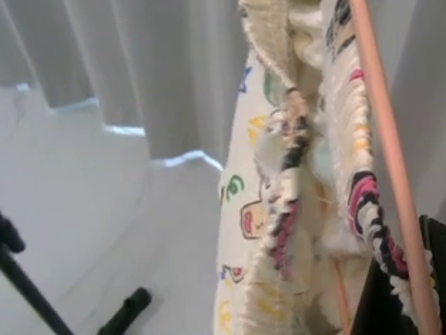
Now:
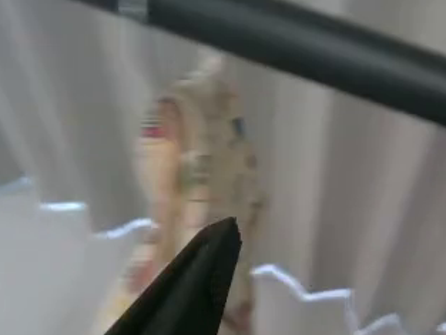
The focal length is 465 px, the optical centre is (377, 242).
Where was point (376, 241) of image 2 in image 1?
[431, 193]
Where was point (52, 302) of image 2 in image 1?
[110, 221]
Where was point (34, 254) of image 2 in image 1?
[96, 173]
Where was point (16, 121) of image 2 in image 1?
[90, 40]
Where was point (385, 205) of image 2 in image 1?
out of view
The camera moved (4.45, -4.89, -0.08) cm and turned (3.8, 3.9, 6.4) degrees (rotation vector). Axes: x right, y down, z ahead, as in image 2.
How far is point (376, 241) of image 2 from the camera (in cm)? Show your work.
In image 1: (431, 193)
Lens distortion: small
Without the rotation = (431, 193) rotated by (-3.8, -3.9, -6.4) degrees = (395, 220)
Parallax in y = 220 - 241 = -21 px
Pixels from centre = 220 - 242 = -22 px
Depth = (focal length * move down - pixels from centre * move ahead) / parallax = (465 * (-4.89) - (-22) * (-0.08)) / (-21) = (-2273.85 - 1.76) / (-21) = -2275.61 / (-21) = 108.4 cm
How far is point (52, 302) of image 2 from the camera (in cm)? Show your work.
In image 1: (110, 221)
Lens distortion: too large to triangulate
Estimated depth: about 119.0 cm
